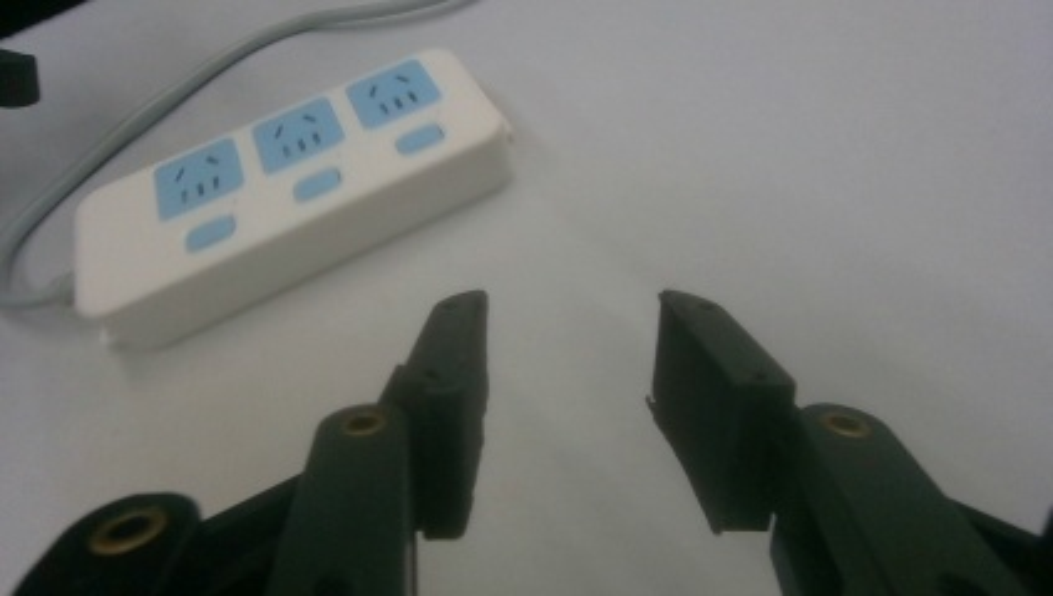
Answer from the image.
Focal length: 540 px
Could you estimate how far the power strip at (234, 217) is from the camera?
The camera is 19.9 cm from the power strip at (234, 217).

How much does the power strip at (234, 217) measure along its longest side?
Probably 16.7 cm.

